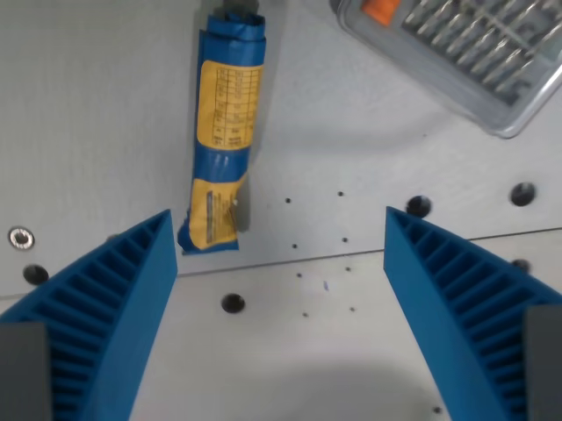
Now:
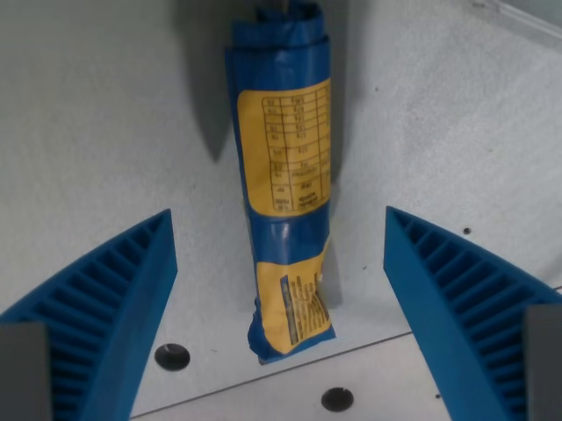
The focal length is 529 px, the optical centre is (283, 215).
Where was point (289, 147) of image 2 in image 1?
[228, 103]
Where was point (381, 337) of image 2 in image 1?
[272, 260]
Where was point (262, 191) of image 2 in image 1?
[207, 129]
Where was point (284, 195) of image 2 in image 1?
[220, 134]
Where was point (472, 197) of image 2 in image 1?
[347, 170]
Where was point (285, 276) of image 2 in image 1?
[211, 191]
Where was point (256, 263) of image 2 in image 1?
[193, 179]
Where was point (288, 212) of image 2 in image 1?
[220, 146]
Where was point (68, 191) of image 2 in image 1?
[72, 104]
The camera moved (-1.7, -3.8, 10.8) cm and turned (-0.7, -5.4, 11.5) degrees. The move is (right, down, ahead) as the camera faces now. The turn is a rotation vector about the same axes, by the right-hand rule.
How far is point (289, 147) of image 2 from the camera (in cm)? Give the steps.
In image 1: (228, 103)
Lens distortion: small
Corrected for the turn = (228, 103) rotated by (0.7, 5.4, -11.5) degrees = (256, 105)
Parallax in y = 105 - 147 = -42 px
Pixels from centre = 105 - 215 = -110 px
Depth = (focal length * move down - pixels from centre * move ahead) / parallax = (529 * (-3.8) - (-110) * 10.8) / (-42) = (-2010.2 - (-1188)) / (-42) = -822.2 / (-42) = 19.6 cm
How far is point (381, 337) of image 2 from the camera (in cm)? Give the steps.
In image 1: (272, 260)
Lens distortion: small
Corrected for the turn = (272, 260) rotated by (0.7, 5.4, -11.5) degrees = (330, 250)
Parallax in y = 250 - 337 = -87 px
Pixels from centre = 250 - 215 = 35 px
Depth = (focal length * move down - pixels from centre * move ahead) / parallax = (529 * (-3.8) - 35 * 10.8) / (-87) = (-2010.2 - 378) / (-87) = -2388.2 / (-87) = 27.5 cm
